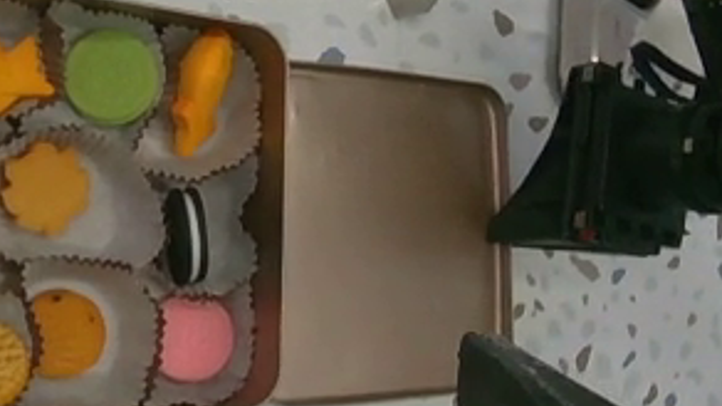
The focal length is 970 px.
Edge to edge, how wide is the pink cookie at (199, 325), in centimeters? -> 3.5 centimeters.
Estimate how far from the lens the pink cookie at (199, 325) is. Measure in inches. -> 18.4 inches.
